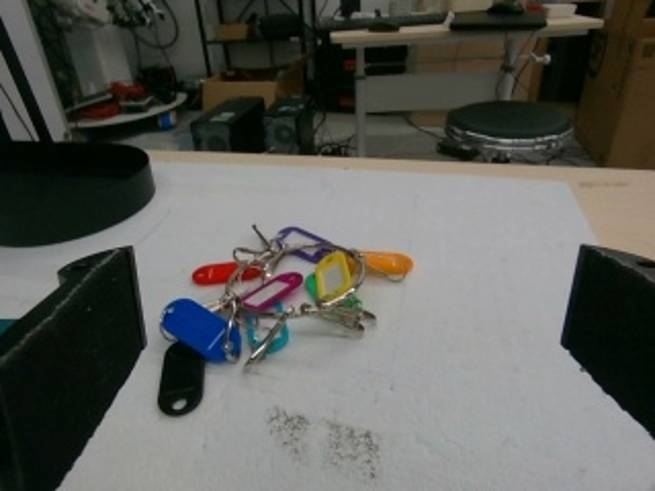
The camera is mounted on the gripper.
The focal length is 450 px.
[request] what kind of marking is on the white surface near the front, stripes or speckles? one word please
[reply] speckles
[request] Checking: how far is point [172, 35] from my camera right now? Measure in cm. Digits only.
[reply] 313.0
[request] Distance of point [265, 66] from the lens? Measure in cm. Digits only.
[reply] 317.6
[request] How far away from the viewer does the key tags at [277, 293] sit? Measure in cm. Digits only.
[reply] 26.7
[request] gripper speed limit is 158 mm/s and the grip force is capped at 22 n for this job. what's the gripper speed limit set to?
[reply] 158 mm/s
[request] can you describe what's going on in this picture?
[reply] a bunch of keys with colorful plastic tags sits on a white surface between two dark gripper fingers. a dark rounded container is off to the left. behind the table there's a cluttered room with a round stool, a desk and some boxes.
